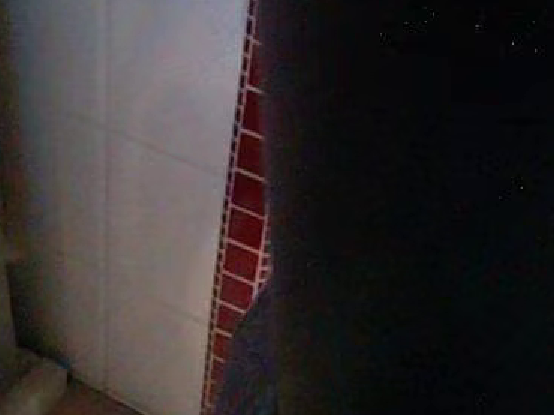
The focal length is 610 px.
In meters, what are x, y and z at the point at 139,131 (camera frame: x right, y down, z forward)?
(-0.151, -0.087, 0.701)

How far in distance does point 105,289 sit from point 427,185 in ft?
2.806

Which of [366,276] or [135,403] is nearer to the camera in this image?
[366,276]

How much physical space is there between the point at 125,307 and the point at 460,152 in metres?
0.851

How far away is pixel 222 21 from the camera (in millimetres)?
582

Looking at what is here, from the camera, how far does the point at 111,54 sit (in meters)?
0.675

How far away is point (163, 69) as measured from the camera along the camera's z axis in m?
0.646

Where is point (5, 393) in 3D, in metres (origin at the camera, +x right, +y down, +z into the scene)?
(-0.355, 0.244, 0.876)

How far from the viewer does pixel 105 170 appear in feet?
2.488

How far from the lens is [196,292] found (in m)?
0.769

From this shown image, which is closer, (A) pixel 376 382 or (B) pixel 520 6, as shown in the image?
(B) pixel 520 6

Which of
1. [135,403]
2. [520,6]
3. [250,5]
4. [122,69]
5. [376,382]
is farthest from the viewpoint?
[135,403]

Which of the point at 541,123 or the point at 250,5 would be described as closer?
the point at 541,123

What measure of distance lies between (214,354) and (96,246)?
208 millimetres

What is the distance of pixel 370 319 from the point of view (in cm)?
5.7

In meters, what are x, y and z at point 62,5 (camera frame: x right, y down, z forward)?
(-0.230, -0.220, 0.680)

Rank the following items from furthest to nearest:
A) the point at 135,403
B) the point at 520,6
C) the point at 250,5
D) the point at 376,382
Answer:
the point at 135,403 → the point at 250,5 → the point at 376,382 → the point at 520,6

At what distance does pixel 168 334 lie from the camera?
0.836 meters

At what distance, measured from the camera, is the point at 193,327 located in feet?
2.629

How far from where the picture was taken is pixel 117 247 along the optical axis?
0.810m

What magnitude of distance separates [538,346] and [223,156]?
60.9cm

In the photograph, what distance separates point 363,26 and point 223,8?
565mm

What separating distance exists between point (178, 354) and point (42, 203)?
268mm
